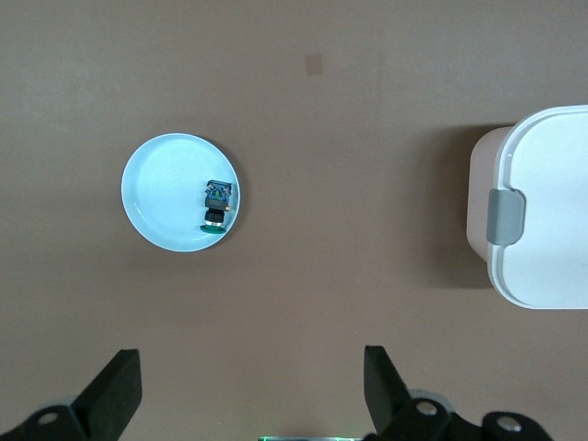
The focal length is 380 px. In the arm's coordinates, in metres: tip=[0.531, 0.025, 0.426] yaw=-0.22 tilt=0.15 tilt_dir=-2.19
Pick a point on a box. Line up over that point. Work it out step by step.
Box: pixel (549, 206)
Going straight down, the gripper lands at: (288, 186)
Error right in the image ~ 0.309 m
Error up in the image ~ -0.003 m
Image right, in the arm's axes = (cos(yaw), sin(yaw)) = (cos(-0.22), sin(-0.22)) = (0.976, -0.218)
Image up, in the arm's axes = (-sin(yaw), cos(yaw)) = (0.218, 0.976)
Move = error right * image right + error up * image up = 0.309 * (0.976, -0.218) + (-0.003) * (0.218, 0.976) = (0.301, -0.070) m
Target = tip + move = (0.531, 0.025) + (0.301, -0.070) = (0.832, -0.045) m
Distance to move = sqrt(0.301**2 + (-0.070)**2) = 0.309 m
Lined up before the move (within 0.02 m)? 0.309 >= 0.02, so no
